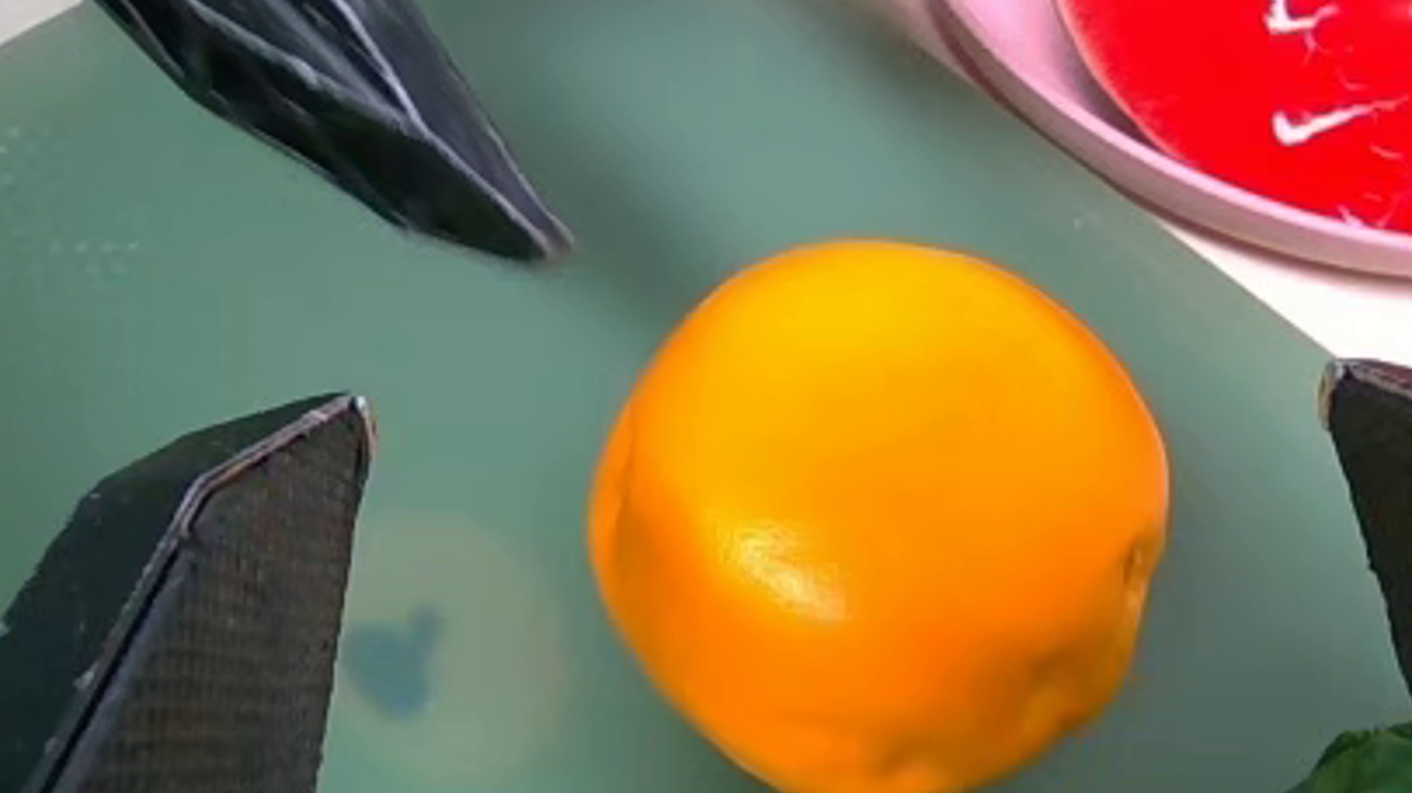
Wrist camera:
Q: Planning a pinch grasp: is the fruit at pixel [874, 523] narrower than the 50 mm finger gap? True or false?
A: false
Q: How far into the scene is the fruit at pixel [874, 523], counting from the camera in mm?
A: 150
